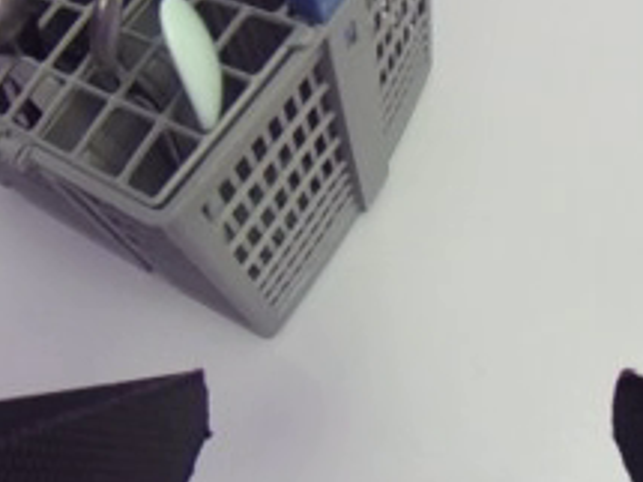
Distance from camera to the surface at (x=213, y=294): does it exceed 50 cm?
[1] No
[2] Yes
[1]
How far is the surface at (x=333, y=55) from me, looking through this camera?
[1] 33.2 cm
[2] 9.7 cm
[3] 18.0 cm
[3]
Can you tell how far the surface at (x=315, y=450) is from the camera?
[1] 115.8 cm
[2] 68.9 cm
[3] 24.4 cm
[4] 41.0 cm
[3]
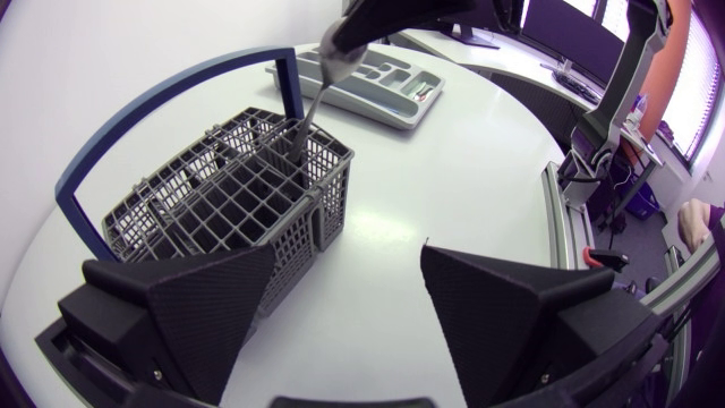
Distance from camera to the surface at (x=221, y=41): does it exceed 100 cm?
[1] Yes
[2] No
[2]
How far is the surface at (x=450, y=96) from me, looking through this camera?
[1] 264.1 cm
[2] 98.6 cm
[3] 60.2 cm
[4] 161.3 cm
[3]
Can you tell how far the surface at (x=566, y=200) is from the camera?
[1] 32.0 cm
[2] 64.7 cm
[1]
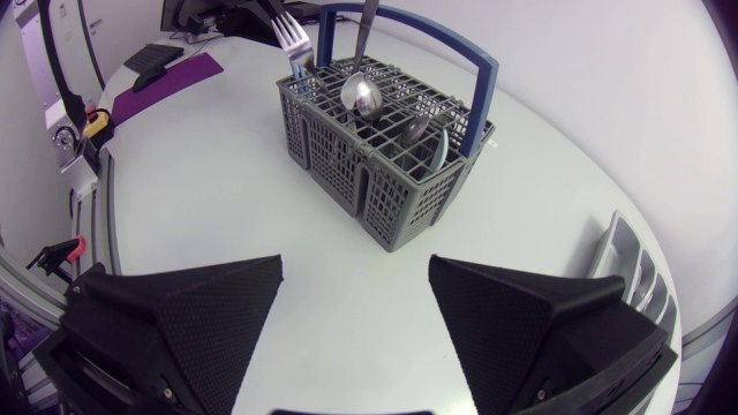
Distance from camera to the surface at (x=316, y=239): does it exceed 16 cm?
[1] No
[2] Yes
[2]
How far is the surface at (x=400, y=48) from me, looking through this camera?
[1] 44.7 cm
[2] 70.6 cm
[2]
Can you tell how far the surface at (x=544, y=120) is from the camera?
[1] 54.7 cm
[2] 161.9 cm
[3] 94.1 cm
[1]
